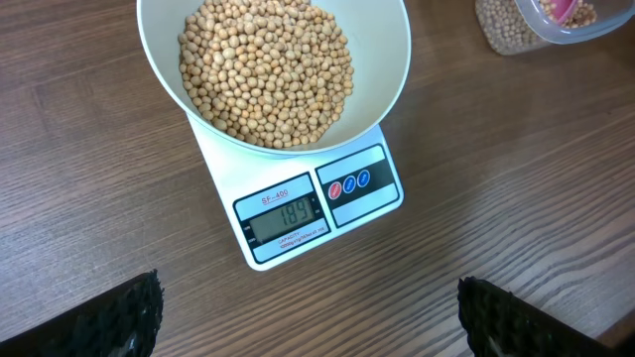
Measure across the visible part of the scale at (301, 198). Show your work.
Physical size ≈ 14.9 cm
Opposite edges: (220, 196), (381, 132)
Size in pixels = √((381 - 220)² + (196 - 132)²) = 173 px
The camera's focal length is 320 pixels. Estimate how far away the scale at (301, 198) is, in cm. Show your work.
Depth = focal length × physical size / size in pixels = 320 × 14.9 / 173 = 27.6 cm
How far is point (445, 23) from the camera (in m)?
0.354
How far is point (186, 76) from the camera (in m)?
0.219
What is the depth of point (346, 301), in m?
0.287
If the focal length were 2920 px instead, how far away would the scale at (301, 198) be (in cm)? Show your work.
Depth = focal length × physical size / size in pixels = 2920 × 14.9 / 173 = 251.5 cm
